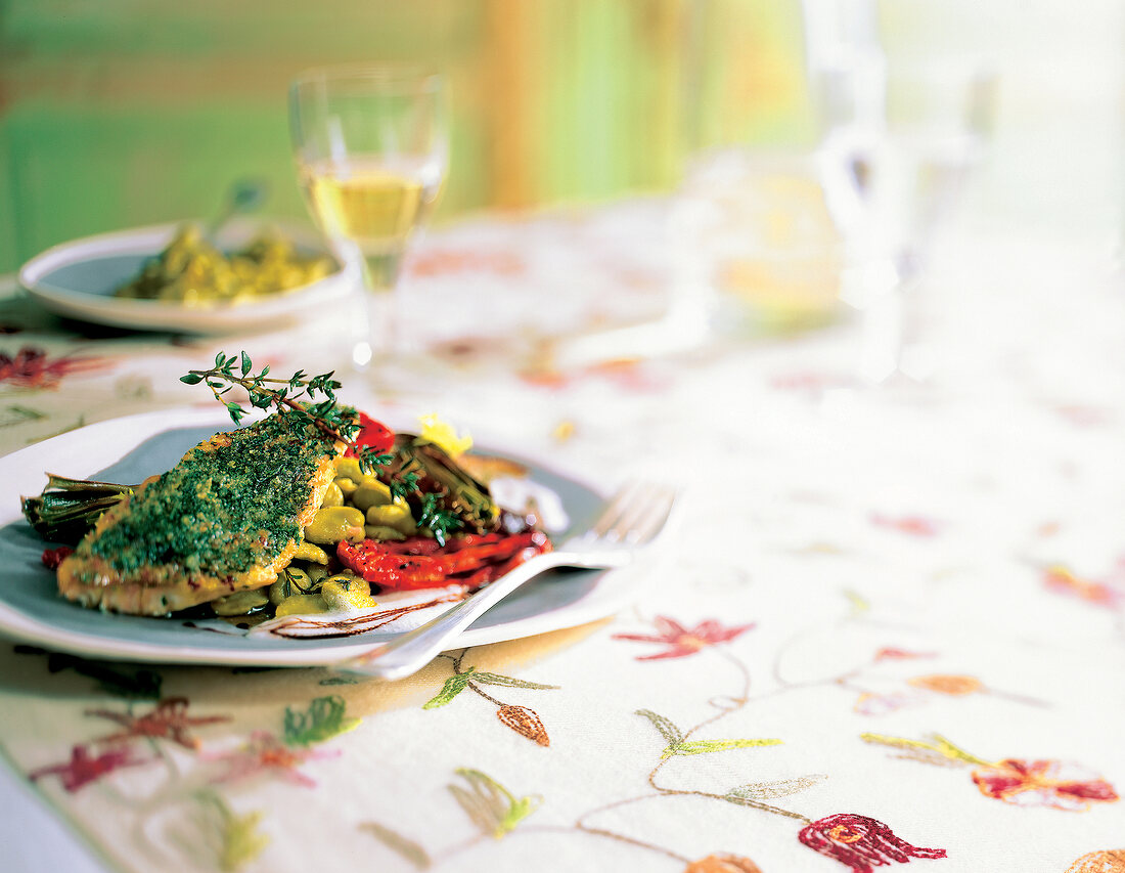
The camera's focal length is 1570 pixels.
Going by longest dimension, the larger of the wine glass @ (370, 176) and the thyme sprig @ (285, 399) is the wine glass.
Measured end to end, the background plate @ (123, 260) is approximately 209 mm.
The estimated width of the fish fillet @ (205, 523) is 56 mm.
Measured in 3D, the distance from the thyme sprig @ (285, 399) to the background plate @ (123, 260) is 424 mm.
